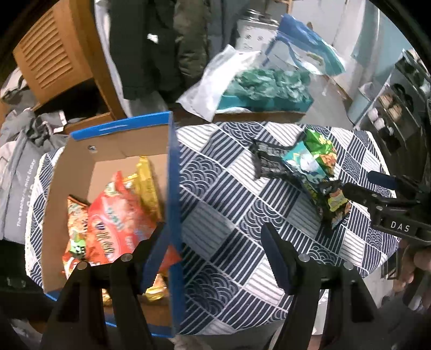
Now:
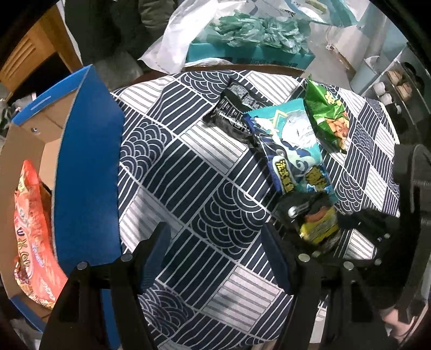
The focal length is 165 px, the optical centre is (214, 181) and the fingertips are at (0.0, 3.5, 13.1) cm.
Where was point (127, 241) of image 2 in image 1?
[188, 240]
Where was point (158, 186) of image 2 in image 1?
[215, 201]
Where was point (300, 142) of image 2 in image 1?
[311, 168]
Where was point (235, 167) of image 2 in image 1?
[262, 190]
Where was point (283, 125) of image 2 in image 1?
[299, 161]
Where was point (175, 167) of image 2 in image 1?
[226, 189]
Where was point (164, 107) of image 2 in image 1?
[214, 148]
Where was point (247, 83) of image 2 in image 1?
[267, 132]
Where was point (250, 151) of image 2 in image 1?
[272, 180]
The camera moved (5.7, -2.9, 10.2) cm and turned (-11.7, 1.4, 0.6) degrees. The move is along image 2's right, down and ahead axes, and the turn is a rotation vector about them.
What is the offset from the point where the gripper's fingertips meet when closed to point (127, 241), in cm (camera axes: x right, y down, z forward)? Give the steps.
Same point in image 1: (188, 240)
Lens distortion: too large to triangulate
Depth ~ 17.1 cm
Right of the camera ~ -10.5 cm
Down from the camera ~ 7.3 cm
Offset = (right, down, depth) - fingertips = (-10.5, 7.3, 17.1) - (0.0, 3.5, 13.1) = (-10.5, 3.8, 4.0) cm
Between the fingers? no
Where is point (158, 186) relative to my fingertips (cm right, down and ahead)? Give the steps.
Same point in image 1: (215, 201)
Lens distortion: small
With the camera's turn undone = (215, 201) rotated by (11.7, -1.4, -0.6) degrees = (211, 167)
Disparity in x = 211 - 158 = 53 px
Pixels from centre = 211 - 214 = -3 px
Depth = (focal length * move right - pixels from centre * move ahead) / disparity = (165 * 5.7 - (-3) * 10.2) / 53 = (940.5 - (-30.6)) / 53 = 971.1 / 53 = 18.3 cm
Right of the camera ~ -6.5 cm
Down from the camera ~ 0.6 cm
Offset = (right, down, depth) - fingertips = (-6.5, 0.6, 18.3) - (0.0, 3.5, 13.1) = (-6.5, -2.9, 5.2) cm
Between the fingers? no
